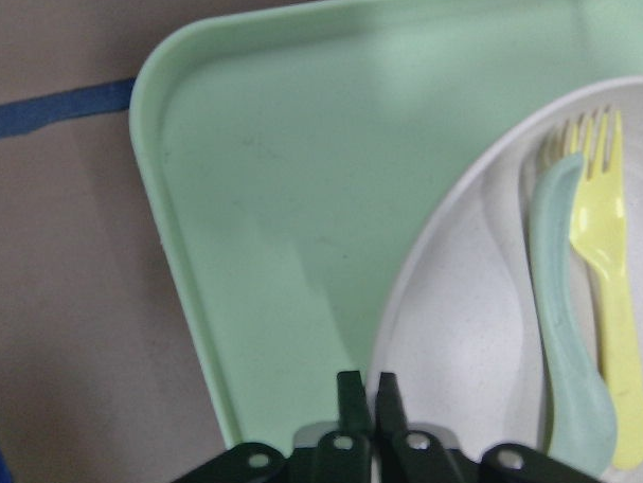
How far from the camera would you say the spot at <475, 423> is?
19.3 centimetres.
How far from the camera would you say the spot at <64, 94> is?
16.0 centimetres.
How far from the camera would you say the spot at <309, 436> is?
13.2 centimetres.
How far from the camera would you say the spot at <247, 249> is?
18.7 centimetres.
